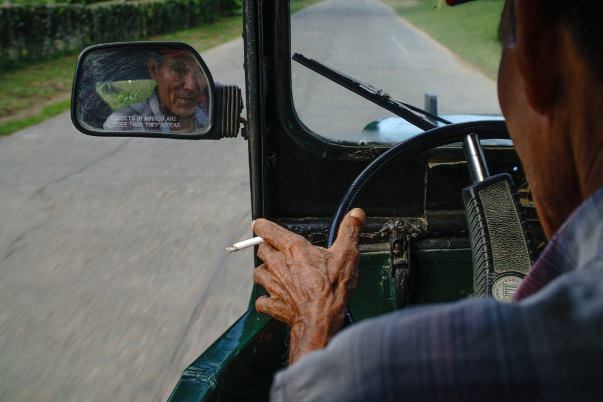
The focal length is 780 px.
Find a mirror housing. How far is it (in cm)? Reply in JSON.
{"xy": [152, 93], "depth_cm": 101.3}
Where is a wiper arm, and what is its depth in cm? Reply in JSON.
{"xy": [373, 94], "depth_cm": 107.9}
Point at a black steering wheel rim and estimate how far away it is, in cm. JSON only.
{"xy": [406, 152], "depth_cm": 102.5}
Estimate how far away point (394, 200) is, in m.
1.153
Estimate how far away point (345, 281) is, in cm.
89.4
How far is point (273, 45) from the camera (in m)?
1.023
